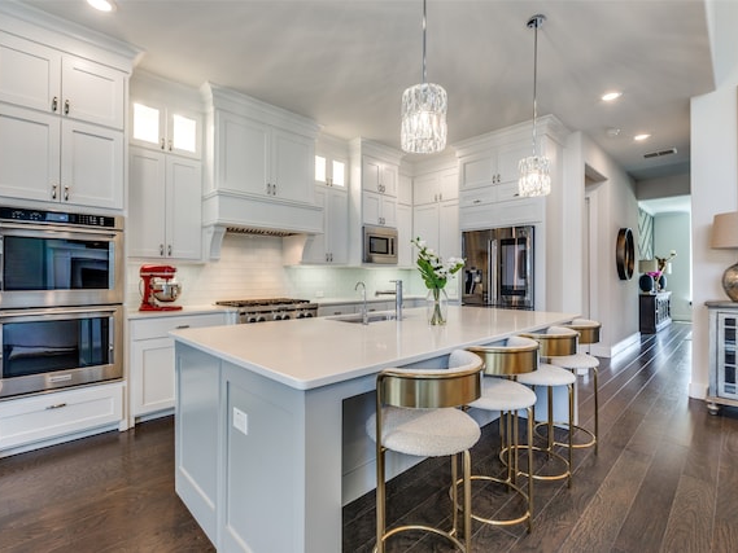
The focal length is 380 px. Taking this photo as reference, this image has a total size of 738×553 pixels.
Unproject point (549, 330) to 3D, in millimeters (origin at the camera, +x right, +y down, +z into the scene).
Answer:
(1145, 345, 2357)

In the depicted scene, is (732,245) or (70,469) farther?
(732,245)

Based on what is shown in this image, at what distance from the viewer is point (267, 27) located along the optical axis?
2.66 metres

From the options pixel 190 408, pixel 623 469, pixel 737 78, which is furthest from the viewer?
pixel 737 78

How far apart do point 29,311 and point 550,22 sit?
401cm

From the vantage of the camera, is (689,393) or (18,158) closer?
(18,158)

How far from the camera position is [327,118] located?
13.8 feet

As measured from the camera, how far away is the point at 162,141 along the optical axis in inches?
135

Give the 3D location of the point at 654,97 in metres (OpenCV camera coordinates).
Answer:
(2.80, -1.76, 3.63)

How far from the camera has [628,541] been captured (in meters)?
1.66

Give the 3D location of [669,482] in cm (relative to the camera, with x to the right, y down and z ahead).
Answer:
(174, 119, 213)

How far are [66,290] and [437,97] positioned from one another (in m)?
2.81

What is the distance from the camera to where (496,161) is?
180 inches

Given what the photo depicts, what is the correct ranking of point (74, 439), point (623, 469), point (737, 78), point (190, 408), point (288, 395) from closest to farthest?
point (288, 395) < point (190, 408) < point (623, 469) < point (74, 439) < point (737, 78)

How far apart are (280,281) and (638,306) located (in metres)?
6.75

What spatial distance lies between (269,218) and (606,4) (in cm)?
319

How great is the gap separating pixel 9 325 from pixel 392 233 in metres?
4.04

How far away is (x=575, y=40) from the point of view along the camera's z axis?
2.74 metres

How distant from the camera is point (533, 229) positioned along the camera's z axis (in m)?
4.14

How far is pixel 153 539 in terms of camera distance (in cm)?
171

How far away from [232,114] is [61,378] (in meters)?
2.63

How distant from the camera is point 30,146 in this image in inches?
102

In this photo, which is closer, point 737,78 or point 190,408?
point 190,408
